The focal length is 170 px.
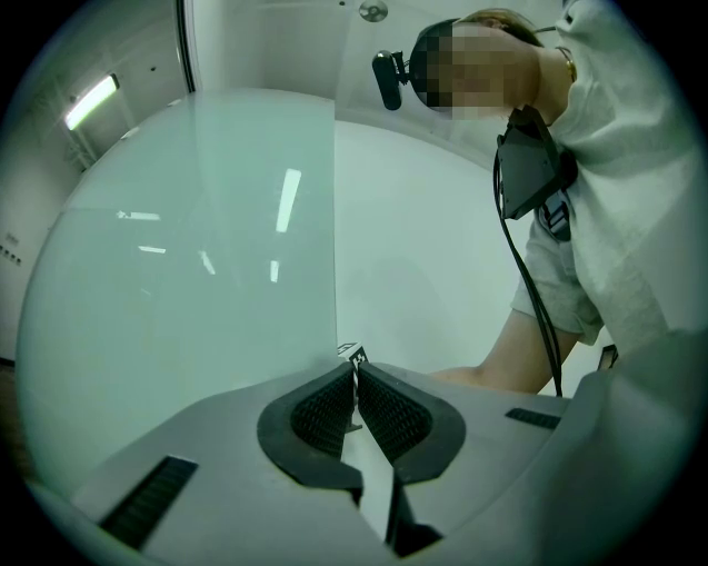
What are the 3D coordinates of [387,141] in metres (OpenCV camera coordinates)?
(0.217, -0.921, 0.891)

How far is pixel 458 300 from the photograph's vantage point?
548mm

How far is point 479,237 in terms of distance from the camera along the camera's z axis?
686 millimetres

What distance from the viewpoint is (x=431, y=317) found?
0.509 metres

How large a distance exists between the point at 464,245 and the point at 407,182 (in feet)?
1.316

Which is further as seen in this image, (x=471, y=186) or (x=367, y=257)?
(x=471, y=186)

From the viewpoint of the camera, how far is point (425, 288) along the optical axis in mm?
538

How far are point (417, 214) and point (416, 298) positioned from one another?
0.374 metres

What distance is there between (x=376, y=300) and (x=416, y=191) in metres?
0.582

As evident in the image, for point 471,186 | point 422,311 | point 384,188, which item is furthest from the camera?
point 471,186

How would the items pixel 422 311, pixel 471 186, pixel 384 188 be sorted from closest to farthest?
pixel 422 311 → pixel 384 188 → pixel 471 186

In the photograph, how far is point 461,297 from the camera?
21.86 inches

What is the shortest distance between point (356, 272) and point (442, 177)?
84.2 centimetres

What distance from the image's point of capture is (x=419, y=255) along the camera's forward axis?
0.580m

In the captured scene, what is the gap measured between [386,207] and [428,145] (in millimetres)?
942

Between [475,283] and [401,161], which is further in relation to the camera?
[401,161]

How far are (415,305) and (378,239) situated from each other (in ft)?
0.834

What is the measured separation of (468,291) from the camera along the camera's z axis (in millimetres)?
568

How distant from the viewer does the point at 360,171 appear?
0.698 m

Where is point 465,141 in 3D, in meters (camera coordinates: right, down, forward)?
(1.300, -1.656, 1.394)

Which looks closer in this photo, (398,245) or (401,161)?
(398,245)

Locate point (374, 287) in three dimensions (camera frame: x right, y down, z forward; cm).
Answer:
(6.1, 1.4, 50.5)

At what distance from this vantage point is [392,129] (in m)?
1.009
